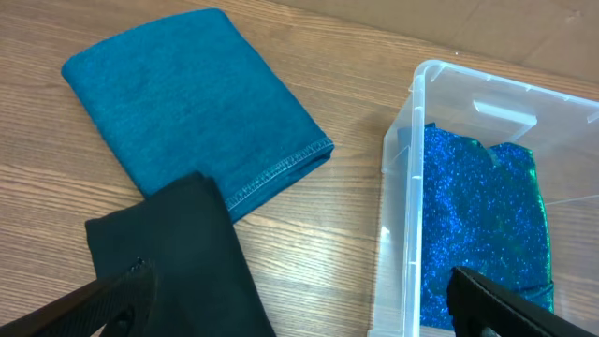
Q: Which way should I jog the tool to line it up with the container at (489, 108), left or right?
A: right
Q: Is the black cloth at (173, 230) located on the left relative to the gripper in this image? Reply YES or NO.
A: YES
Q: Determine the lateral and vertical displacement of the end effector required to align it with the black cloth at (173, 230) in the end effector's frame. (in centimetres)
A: 12.2 centimetres left; 10.9 centimetres down
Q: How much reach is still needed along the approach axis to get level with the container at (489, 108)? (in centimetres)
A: 30.8 centimetres
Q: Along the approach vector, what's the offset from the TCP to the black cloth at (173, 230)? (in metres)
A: 0.164 metres
